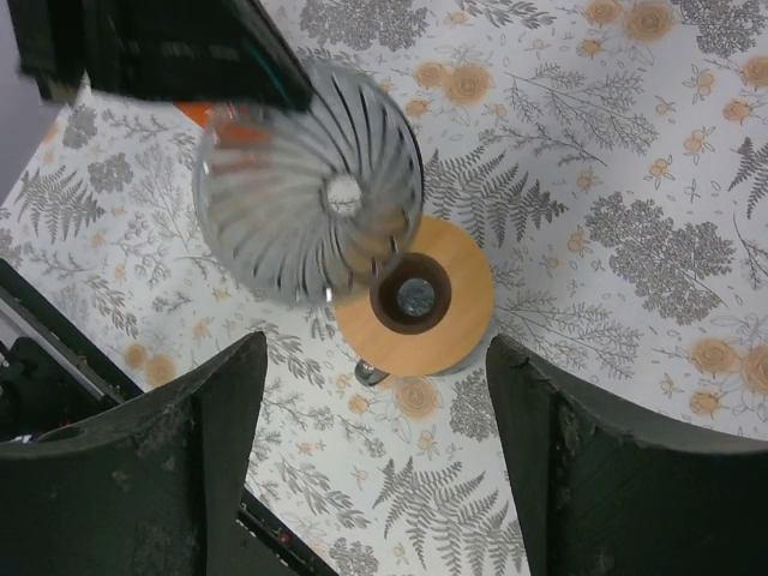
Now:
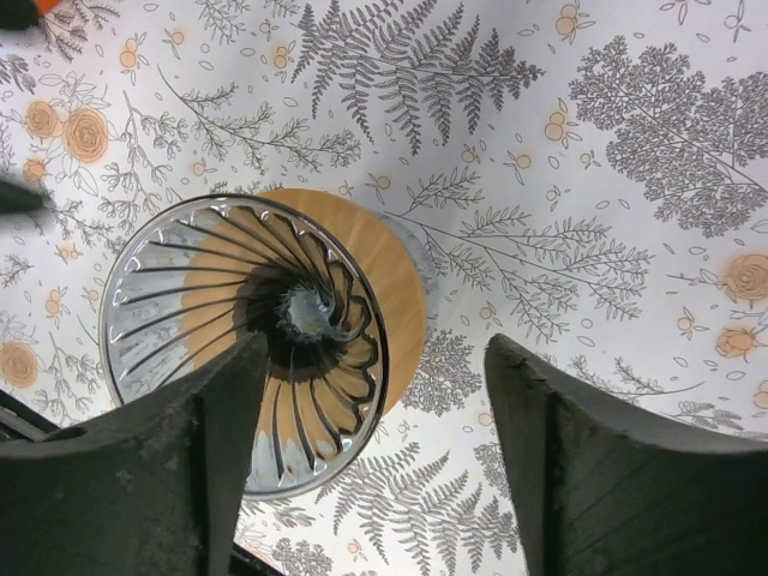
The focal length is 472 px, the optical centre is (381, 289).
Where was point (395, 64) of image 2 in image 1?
[471, 194]
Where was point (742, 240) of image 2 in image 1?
[704, 329]
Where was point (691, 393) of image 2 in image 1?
hidden
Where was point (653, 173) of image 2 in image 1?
[641, 278]
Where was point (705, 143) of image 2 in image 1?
[675, 262]
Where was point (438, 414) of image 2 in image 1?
[479, 440]
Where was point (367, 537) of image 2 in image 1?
[411, 542]
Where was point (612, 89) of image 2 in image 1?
[613, 222]
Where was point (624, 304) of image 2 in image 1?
[621, 367]
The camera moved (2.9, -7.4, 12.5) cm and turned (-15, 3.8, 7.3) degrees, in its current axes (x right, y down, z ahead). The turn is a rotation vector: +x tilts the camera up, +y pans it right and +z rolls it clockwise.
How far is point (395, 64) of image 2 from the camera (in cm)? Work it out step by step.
In image 1: (471, 194)
Lens distortion: small
Without the rotation = (471, 194) rotated by (15, -3.8, -7.3) degrees = (424, 47)
Parallax in x = 424 - 395 = 29 px
Pixels from centre = 424 - 381 = 43 px
Depth = (focal length × move right - pixels from centre × move ahead) / parallax = (472 × 2.9 - 43 × 12.5) / 29 = (1368.8 - 537.5) / 29 = 831.3 / 29 = 28.7 cm
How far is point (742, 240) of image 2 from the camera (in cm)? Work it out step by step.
In image 1: (704, 329)
Lens distortion: small
Without the rotation = (704, 329) rotated by (15, -3.8, -7.3) degrees = (661, 167)
Parallax in x = 661 - 742 = -81 px
Pixels from centre = 661 - 381 = 280 px
Depth = (focal length × move right - pixels from centre × move ahead) / parallax = (472 × 2.9 - 280 × 12.5) / (-81) = (1368.8 - 3500) / (-81) = -2131.2 / (-81) = 26.3 cm
